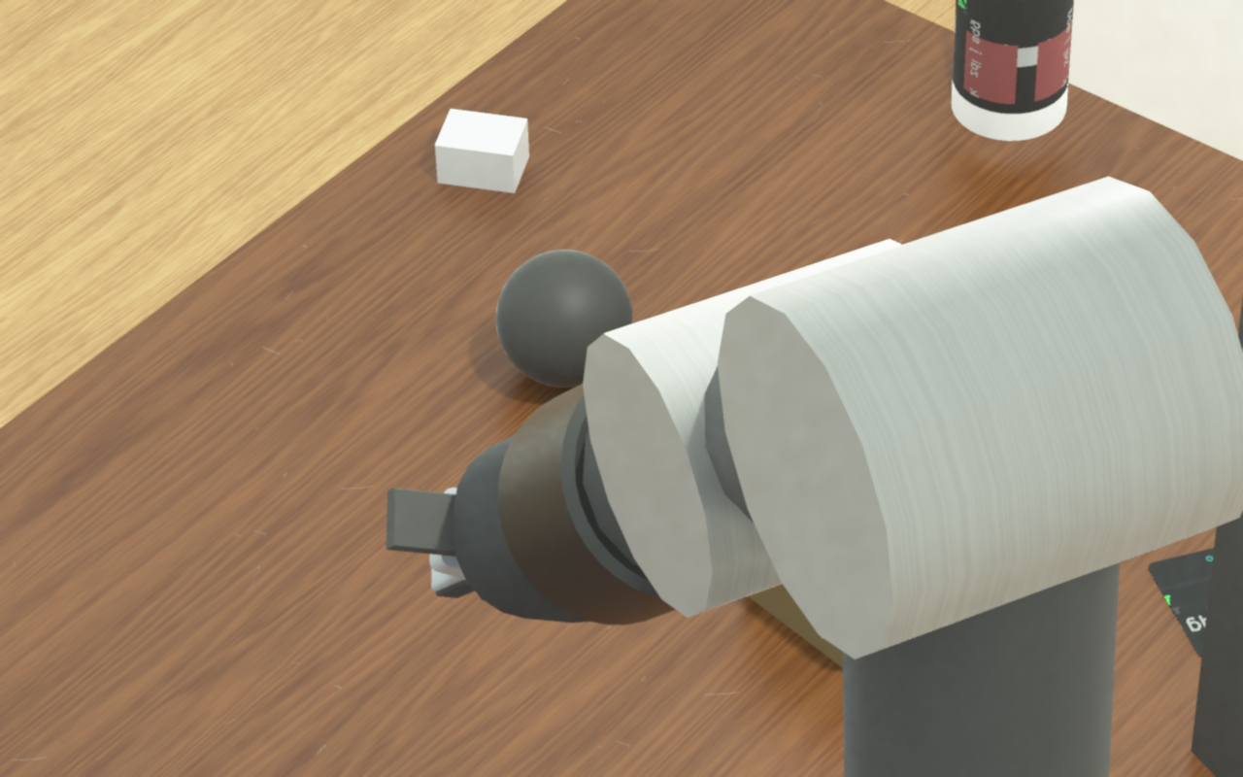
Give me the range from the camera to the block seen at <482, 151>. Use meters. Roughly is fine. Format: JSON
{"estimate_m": 1.7}
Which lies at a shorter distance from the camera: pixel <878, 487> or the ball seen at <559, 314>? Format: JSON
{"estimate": "pixel <878, 487>"}
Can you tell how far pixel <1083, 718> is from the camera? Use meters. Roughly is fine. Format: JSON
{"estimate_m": 0.9}
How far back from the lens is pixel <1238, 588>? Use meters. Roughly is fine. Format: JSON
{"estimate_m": 1.4}
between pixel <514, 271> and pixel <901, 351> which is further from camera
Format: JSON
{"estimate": "pixel <514, 271>"}
